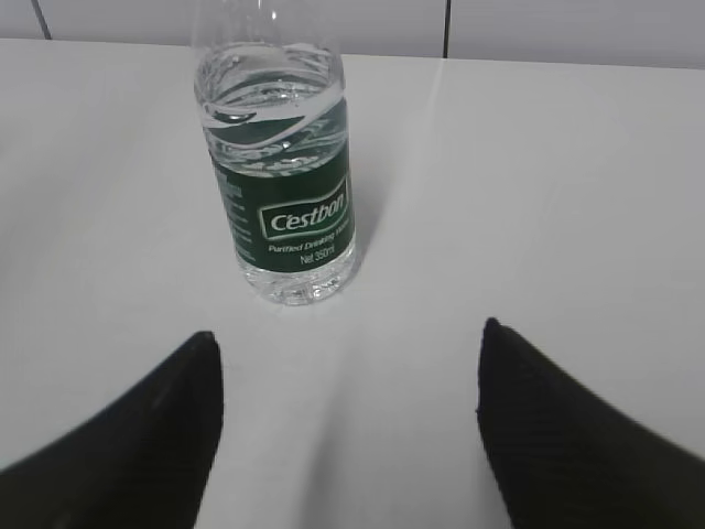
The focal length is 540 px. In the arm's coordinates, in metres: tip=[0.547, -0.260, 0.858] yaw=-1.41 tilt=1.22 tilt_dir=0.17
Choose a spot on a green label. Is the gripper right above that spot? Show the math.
Green label: pixel (299, 220)
Where the gripper would land: (357, 522)
Gap right in the picture ≈ -0.021 m
Gap up in the picture ≈ 0.103 m
Picture right, in the arm's axes = (cos(yaw), sin(yaw)) = (cos(-1.41), sin(-1.41)) = (0.160, -0.987)
Picture up, in the arm's axes = (-sin(yaw), cos(yaw)) = (0.987, 0.160)
Move = gap right × picture right + gap up × picture up = -0.021 × (0.160, -0.987) + 0.103 × (0.987, 0.160) = (0.098, 0.037) m
Goal = tip + move = (0.547, -0.260) + (0.098, 0.037) = (0.645, -0.223) m
Length of the move = √(0.098² + 0.037²) = 0.105 m
Lined up (within 0.02 m)? 0.105 ≥ 0.02, so no
